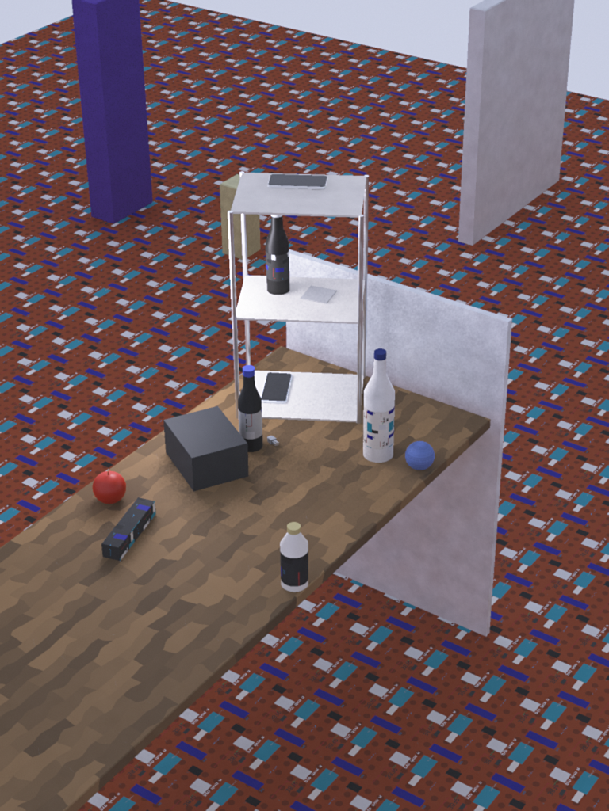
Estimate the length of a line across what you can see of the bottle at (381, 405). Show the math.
Actual span: about 7.4 cm
Edges: (364, 405), (394, 405)
Span in the image = 394 - 364 = 30 px
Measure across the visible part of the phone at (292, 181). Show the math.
Actual span: about 14.5 cm
Edges: (269, 181), (327, 182)
Span in the image = sqrt((327 - 269)^2 + (182 - 181)^2) = 58 px
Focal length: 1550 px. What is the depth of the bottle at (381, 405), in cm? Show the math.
Distance from the camera = focal length * actual span / span in the image = 1550 * 7.4 / 30 = 382.3 cm
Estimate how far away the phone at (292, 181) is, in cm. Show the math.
Distance from the camera = focal length * actual span / span in the image = 1550 * 14.5 / 58 = 387.5 cm
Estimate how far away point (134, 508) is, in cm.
366.7
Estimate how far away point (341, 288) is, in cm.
402.9
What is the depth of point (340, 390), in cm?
416.6
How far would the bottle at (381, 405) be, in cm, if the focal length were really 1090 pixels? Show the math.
Distance from the camera = focal length * actual span / span in the image = 1090 * 7.4 / 30 = 268.9 cm
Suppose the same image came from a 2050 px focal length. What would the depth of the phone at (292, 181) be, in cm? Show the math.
Distance from the camera = focal length * actual span / span in the image = 2050 * 14.5 / 58 = 512.5 cm
